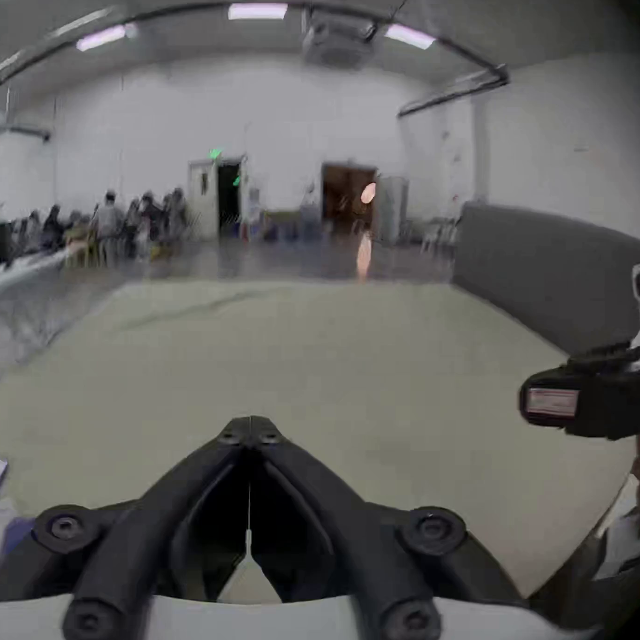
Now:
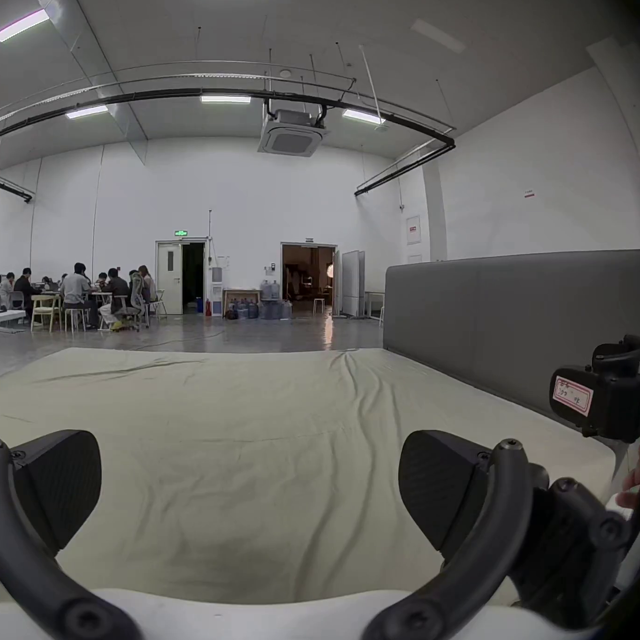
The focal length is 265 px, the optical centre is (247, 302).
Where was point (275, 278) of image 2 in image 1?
[314, 199]
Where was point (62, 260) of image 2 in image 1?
[89, 192]
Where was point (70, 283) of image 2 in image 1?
[103, 216]
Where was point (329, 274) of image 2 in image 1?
[364, 197]
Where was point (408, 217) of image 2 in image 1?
[452, 146]
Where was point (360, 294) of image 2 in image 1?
[401, 221]
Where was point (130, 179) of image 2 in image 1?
[155, 102]
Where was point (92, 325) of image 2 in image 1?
[128, 254]
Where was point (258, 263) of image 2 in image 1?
[298, 182]
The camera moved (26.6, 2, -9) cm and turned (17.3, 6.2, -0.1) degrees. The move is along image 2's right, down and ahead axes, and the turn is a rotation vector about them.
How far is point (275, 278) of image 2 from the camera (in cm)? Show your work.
Match in image 1: (314, 199)
Lens distortion: too large to triangulate
Depth ~ 726.8 cm
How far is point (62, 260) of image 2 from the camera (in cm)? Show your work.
Match in image 1: (89, 192)
Lens distortion: too large to triangulate
Depth ~ 663.0 cm
